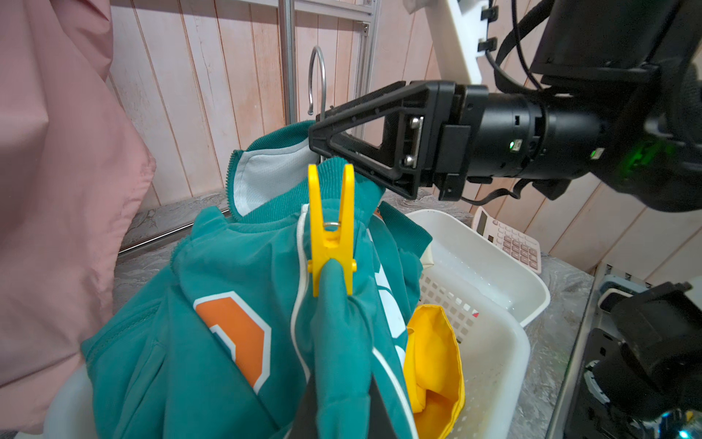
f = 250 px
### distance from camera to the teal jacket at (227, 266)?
146 mm

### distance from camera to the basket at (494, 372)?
237 mm

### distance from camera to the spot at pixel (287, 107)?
397 mm

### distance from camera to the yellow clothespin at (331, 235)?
99 mm

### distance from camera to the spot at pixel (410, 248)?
287 mm

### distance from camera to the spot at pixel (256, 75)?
596 mm

